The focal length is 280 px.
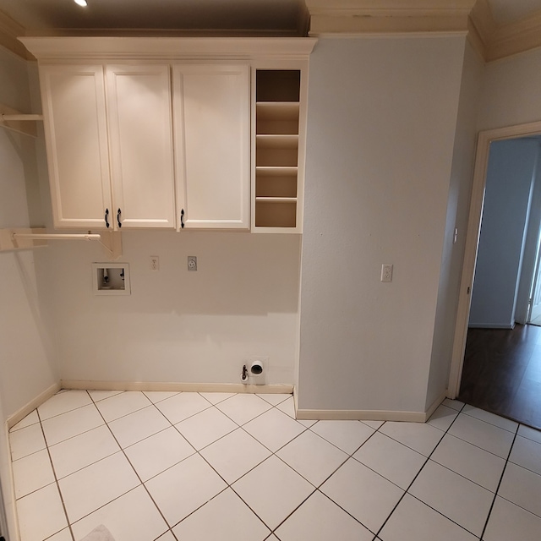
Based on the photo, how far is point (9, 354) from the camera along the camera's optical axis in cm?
195

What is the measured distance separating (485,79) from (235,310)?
2553 mm

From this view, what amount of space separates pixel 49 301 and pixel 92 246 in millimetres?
579

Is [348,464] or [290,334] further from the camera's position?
[290,334]

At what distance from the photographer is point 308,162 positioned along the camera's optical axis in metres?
1.82

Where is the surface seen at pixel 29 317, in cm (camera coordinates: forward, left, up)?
(210, 181, -35)

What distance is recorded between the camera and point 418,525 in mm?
1370

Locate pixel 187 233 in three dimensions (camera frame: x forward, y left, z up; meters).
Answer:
(2.21, 0.66, 0.29)

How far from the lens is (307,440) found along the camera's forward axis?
1899 millimetres

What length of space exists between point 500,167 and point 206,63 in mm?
4143

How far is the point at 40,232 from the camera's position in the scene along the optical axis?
213 centimetres

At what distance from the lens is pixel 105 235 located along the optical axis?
2.08m

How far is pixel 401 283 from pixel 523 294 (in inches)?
148

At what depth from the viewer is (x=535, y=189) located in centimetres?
396

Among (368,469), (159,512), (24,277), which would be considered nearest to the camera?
(159,512)

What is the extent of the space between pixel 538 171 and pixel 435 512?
464 cm

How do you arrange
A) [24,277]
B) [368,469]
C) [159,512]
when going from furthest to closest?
[24,277] → [368,469] → [159,512]

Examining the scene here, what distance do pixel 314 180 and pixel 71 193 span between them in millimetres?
1617

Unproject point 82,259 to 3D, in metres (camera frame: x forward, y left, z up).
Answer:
(2.24, 1.50, 0.09)

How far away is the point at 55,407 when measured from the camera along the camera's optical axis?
7.11 feet

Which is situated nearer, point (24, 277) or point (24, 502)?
point (24, 502)

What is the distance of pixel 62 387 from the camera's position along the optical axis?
2412mm
